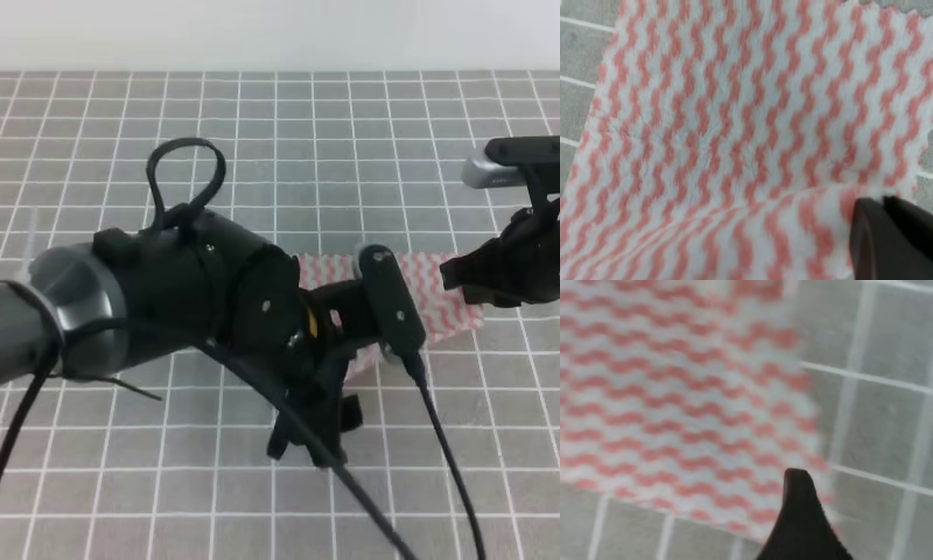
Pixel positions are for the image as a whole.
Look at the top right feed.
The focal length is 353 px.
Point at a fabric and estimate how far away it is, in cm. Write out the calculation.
Pixel: (735, 116)
Edge pixels: (581, 140), (927, 140)
Size in the image = 927 - 581 = 346 px
Real size ~ 20.6 cm
Depth = focal length * real size / size in the image = 353 * 20.6 / 346 = 21.0 cm
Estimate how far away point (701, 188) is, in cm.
20.6
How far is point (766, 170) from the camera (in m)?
0.206
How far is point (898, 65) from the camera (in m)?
0.200
